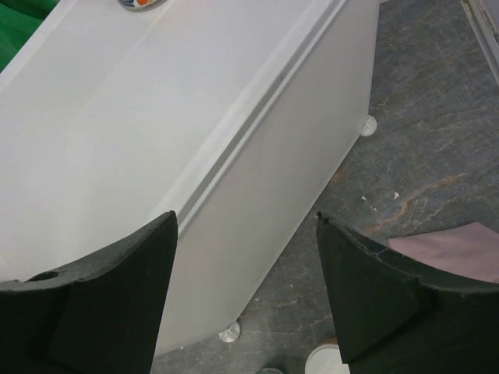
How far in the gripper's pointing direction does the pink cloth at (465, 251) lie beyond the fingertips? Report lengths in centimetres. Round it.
~10 centimetres

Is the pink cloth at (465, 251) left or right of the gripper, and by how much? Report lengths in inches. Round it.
11 inches to the right

